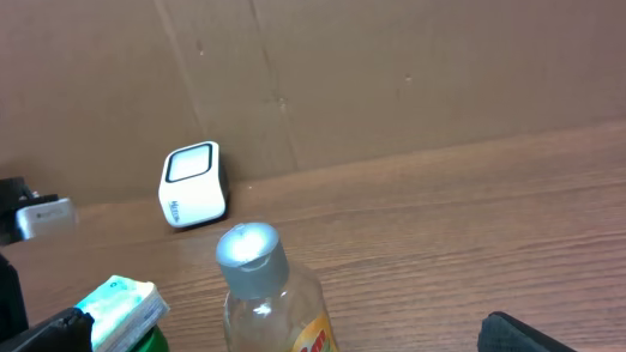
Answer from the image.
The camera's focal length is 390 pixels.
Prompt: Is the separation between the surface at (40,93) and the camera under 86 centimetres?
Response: Yes

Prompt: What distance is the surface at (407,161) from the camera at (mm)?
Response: 589 millimetres.

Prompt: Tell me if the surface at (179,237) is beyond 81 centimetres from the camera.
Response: No

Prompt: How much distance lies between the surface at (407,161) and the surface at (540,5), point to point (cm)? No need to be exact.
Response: Close to 25 centimetres.

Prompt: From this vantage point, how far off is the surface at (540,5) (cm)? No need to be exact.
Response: Its depth is about 50 centimetres.

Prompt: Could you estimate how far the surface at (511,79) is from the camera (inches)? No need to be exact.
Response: That's 21 inches.

